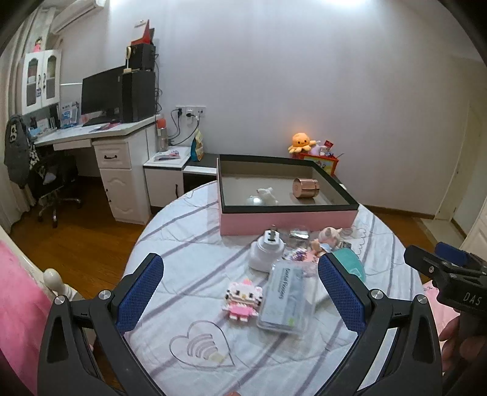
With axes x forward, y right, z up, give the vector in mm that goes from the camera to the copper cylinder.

(401, 148, 27)

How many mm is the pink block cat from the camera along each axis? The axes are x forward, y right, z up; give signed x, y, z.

(194, 5, -115)

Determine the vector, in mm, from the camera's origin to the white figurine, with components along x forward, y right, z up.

(336, 53, 9)

